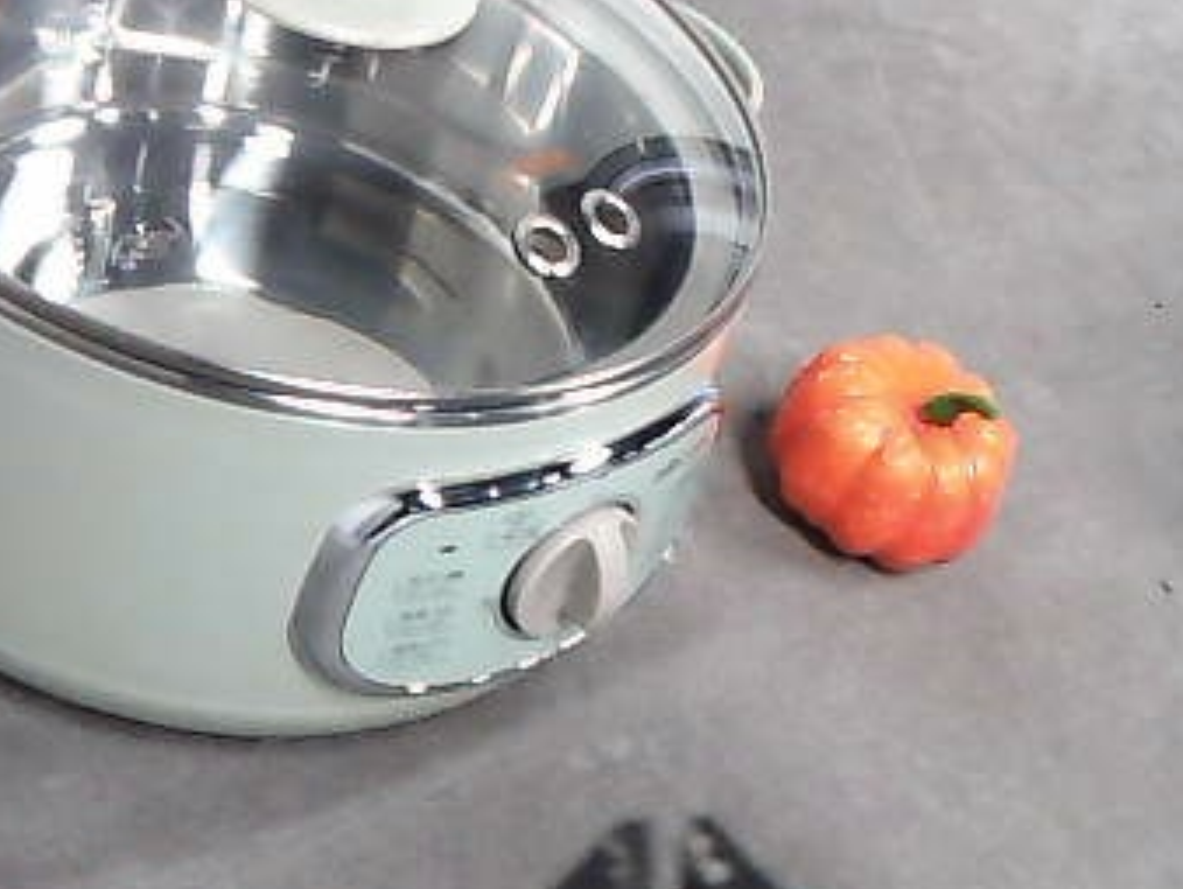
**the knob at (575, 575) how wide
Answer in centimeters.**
3.8

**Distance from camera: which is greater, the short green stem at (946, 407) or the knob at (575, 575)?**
short green stem

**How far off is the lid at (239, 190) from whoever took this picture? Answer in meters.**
0.486

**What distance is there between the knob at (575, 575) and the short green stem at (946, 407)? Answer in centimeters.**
18.6

